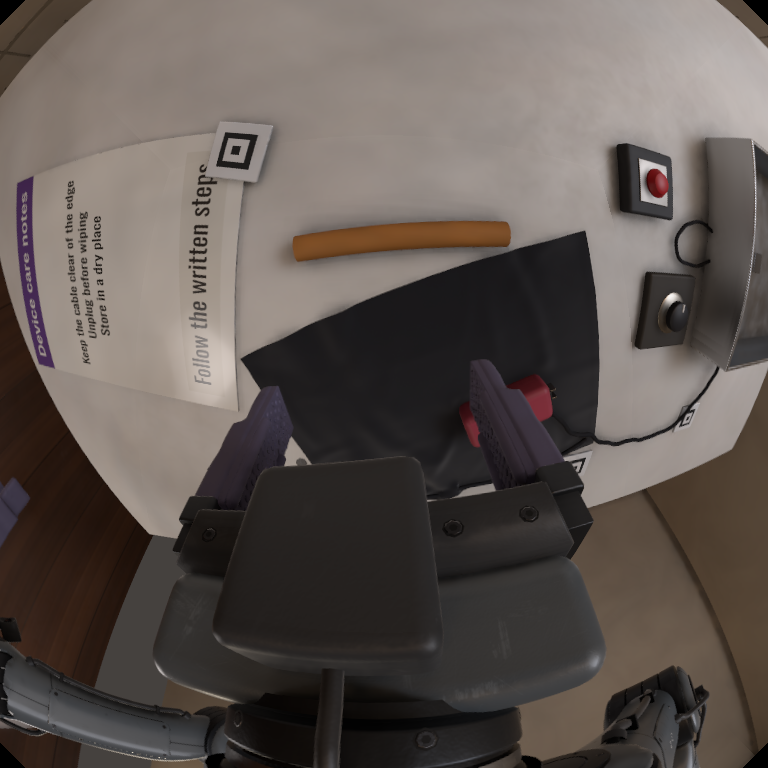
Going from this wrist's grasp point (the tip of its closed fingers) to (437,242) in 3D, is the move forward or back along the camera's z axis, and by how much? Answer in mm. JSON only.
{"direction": "forward", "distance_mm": 129}

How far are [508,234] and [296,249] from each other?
21.4 cm

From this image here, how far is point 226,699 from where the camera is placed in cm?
3.4

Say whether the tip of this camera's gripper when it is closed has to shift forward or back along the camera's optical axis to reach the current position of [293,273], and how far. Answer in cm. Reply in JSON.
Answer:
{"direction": "forward", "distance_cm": 16.8}

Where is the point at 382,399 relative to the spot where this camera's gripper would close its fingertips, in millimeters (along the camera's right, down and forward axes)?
(2, 14, 251)

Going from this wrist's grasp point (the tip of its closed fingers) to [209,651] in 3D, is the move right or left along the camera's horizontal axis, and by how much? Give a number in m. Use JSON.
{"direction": "left", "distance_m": 0.030}

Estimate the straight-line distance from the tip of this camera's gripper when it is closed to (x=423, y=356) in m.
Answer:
0.230

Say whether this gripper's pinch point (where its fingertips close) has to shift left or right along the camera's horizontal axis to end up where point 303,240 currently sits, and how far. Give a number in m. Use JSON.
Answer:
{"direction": "left", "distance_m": 0.076}

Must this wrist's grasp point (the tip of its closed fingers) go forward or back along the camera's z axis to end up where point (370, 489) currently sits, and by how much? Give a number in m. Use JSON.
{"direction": "back", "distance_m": 0.109}

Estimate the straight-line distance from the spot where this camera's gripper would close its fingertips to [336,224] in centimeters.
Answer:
22.8

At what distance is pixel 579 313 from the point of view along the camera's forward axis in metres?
0.348

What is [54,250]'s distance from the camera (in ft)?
0.870

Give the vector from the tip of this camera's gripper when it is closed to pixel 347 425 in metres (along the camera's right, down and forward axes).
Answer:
(-0.046, 0.051, 0.274)

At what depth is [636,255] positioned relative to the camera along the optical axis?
0.992ft

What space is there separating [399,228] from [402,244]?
0.64 inches

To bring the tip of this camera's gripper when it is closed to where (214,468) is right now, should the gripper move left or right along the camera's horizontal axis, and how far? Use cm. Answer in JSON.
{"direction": "left", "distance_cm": 5.9}

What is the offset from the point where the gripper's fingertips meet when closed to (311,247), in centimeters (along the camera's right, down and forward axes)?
(-6.7, -14.1, 12.8)

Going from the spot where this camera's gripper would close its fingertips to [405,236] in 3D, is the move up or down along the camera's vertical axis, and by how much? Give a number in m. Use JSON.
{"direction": "up", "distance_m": 0.149}

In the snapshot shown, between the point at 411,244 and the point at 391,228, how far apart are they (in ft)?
0.083

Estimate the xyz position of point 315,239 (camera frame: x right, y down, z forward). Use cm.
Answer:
(-6.7, -14.2, 28.5)
